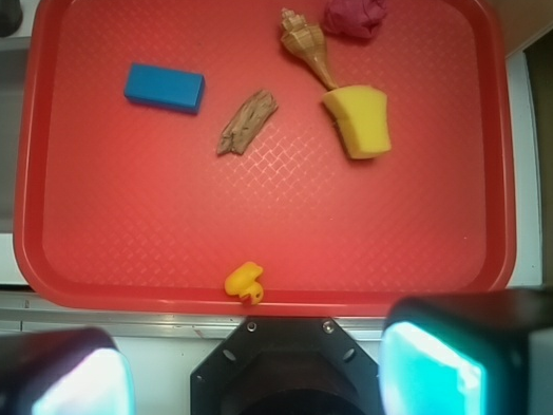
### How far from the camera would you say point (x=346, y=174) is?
Approximately 29.4 centimetres.

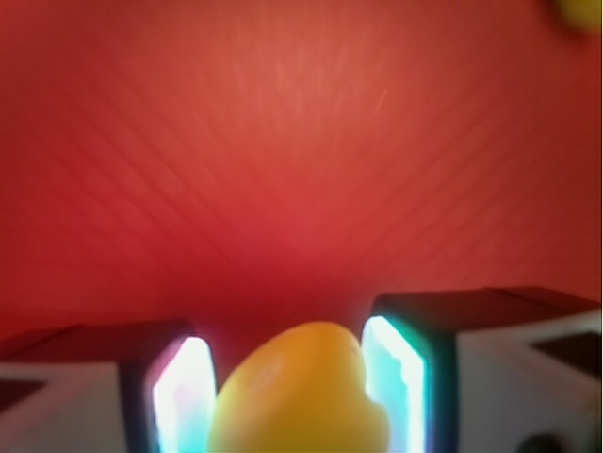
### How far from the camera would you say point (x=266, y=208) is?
Approximately 9.8 centimetres.

